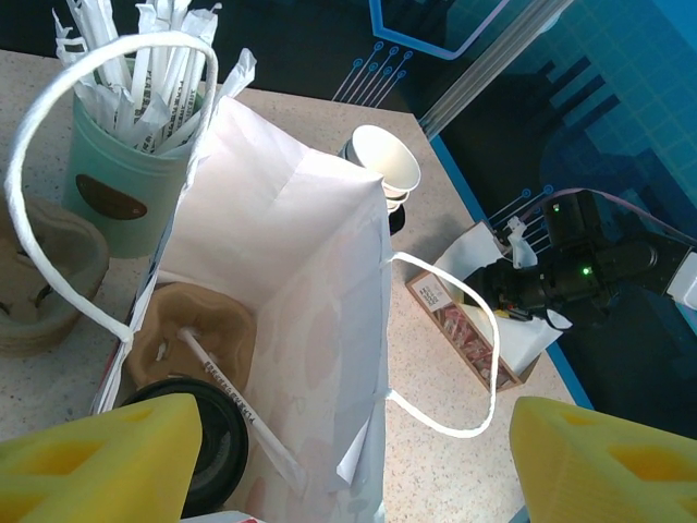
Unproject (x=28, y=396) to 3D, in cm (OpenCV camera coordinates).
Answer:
(-25.2, 10.6, 33.0)

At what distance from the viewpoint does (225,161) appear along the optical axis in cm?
26.6

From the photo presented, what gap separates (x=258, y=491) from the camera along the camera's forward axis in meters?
0.274

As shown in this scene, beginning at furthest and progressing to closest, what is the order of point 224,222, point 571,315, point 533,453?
point 571,315 → point 224,222 → point 533,453

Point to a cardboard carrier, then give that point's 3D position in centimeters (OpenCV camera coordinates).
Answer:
[207,327], at (-14.0, 6.6, 42.1)

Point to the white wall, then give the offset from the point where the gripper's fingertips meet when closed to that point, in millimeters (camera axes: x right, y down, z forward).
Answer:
[306,271], offset (-35, -25, 254)

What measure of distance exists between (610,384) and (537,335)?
8.01 inches

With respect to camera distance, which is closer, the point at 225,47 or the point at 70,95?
the point at 70,95

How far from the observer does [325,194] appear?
0.923 ft

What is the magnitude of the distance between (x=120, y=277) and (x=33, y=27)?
0.983 feet

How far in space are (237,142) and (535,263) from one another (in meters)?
0.473

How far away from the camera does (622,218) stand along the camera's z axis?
27.82 inches

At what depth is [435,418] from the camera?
545mm

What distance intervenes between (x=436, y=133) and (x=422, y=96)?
0.341ft

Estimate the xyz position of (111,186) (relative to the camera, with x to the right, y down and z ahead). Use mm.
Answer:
(-190, -59, 338)

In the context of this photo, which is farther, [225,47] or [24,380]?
[225,47]

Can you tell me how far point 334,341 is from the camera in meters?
0.262

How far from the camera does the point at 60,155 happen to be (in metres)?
0.439

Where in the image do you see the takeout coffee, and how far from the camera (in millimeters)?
(224,446), 269 millimeters

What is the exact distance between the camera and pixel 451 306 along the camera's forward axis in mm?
602
